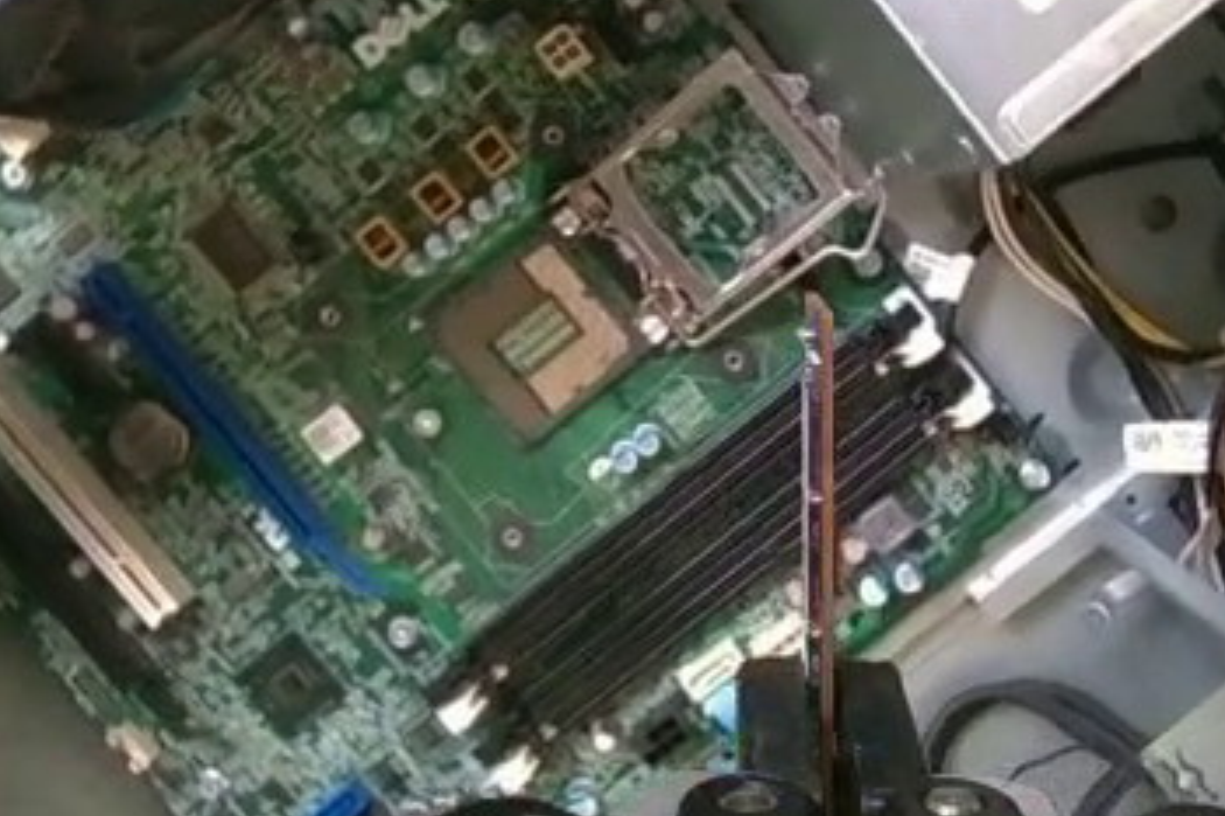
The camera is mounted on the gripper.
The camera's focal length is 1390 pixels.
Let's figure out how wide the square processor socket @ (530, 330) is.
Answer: About 4.1 centimeters.
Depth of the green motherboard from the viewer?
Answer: Depth: 36.3 centimeters.
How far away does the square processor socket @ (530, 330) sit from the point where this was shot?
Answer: I'd estimate 36.3 centimeters.
